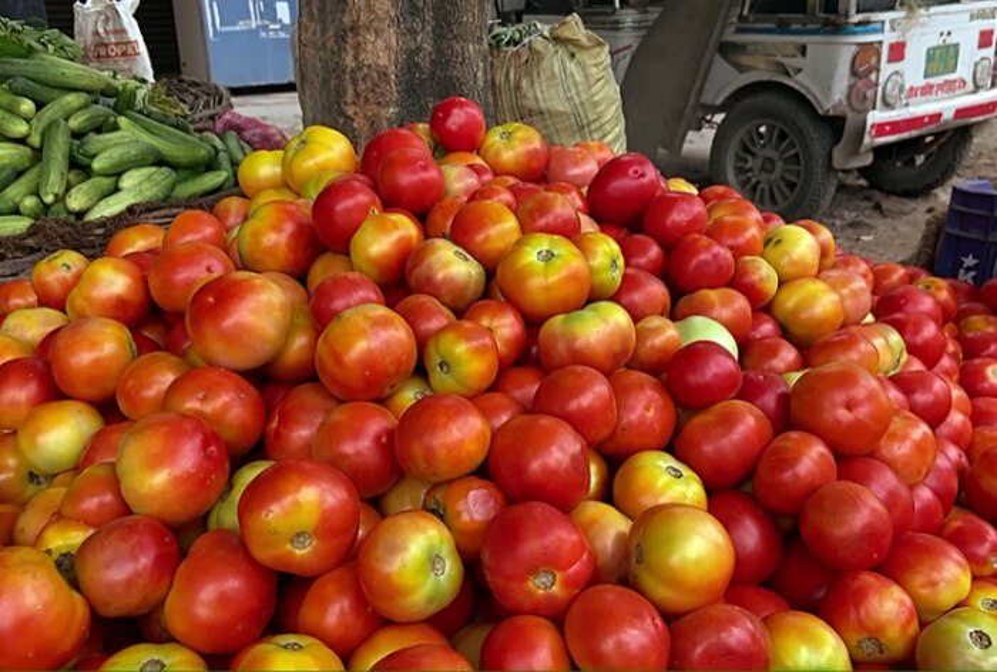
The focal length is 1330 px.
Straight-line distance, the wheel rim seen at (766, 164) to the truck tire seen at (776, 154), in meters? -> 0.06 m
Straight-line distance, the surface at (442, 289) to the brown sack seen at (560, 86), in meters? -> 1.74 m
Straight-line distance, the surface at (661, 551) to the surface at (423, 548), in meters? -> 0.38 m
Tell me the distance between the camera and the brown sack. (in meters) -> Around 3.93 m.
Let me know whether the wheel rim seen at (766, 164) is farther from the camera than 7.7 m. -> no
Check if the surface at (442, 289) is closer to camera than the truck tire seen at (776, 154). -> yes
